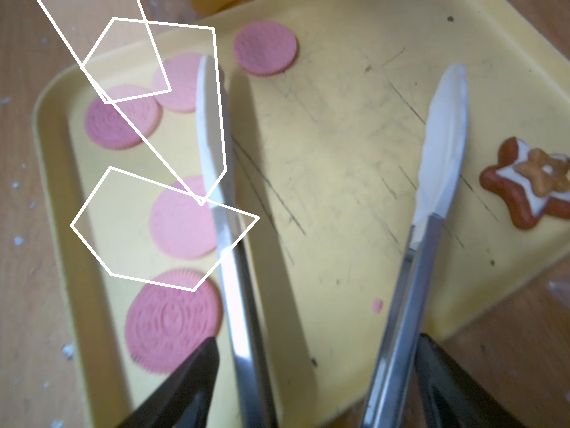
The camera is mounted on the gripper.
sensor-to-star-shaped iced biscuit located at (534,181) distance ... 0.11 meters
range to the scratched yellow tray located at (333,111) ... 0.15 meters
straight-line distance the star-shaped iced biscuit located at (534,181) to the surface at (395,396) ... 0.13 meters
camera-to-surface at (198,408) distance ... 0.09 meters
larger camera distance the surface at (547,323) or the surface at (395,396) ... the surface at (547,323)
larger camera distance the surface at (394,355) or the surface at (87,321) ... the surface at (87,321)
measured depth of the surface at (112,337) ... 0.12 meters
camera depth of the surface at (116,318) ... 0.13 meters
